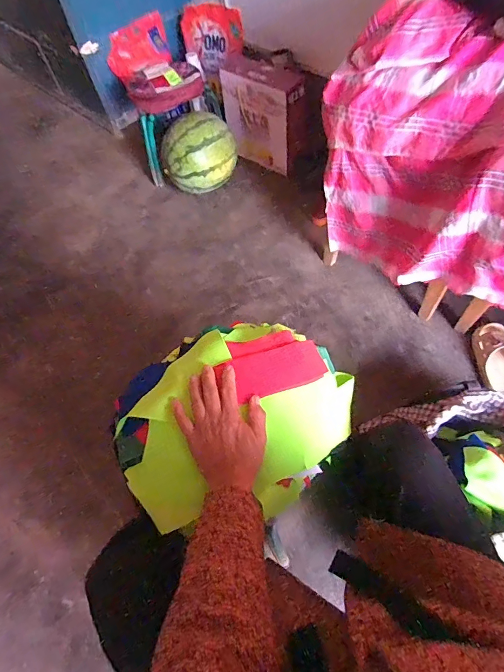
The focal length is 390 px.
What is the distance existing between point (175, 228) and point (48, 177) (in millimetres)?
674

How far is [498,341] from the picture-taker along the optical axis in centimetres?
98.7

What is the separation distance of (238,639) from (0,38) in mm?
2450

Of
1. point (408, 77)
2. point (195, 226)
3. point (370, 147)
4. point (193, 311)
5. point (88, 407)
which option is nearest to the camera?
point (408, 77)

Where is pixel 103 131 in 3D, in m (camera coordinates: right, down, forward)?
(-0.648, -0.892, 1.726)

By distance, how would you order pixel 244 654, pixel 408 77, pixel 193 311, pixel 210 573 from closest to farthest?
pixel 244 654, pixel 210 573, pixel 408 77, pixel 193 311

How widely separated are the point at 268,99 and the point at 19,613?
1549mm

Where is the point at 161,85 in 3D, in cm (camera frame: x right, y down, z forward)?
(-31.5, -87.3, 137.0)

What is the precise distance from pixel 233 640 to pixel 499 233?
0.744m

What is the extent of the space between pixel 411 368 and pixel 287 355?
61.4 cm

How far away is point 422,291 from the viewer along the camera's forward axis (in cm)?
107.6

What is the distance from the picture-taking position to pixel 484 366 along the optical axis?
3.243ft

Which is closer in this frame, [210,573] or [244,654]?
[244,654]

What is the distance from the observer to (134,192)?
1.531m

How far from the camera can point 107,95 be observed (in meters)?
1.575

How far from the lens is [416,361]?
105.0cm

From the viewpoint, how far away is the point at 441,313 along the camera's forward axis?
1.089 metres

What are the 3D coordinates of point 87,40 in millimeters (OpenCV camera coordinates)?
(-594, -1072, 1438)

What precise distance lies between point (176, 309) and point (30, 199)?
2.882ft

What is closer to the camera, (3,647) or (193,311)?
(3,647)

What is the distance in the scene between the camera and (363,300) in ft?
3.796

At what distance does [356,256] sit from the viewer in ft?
3.587
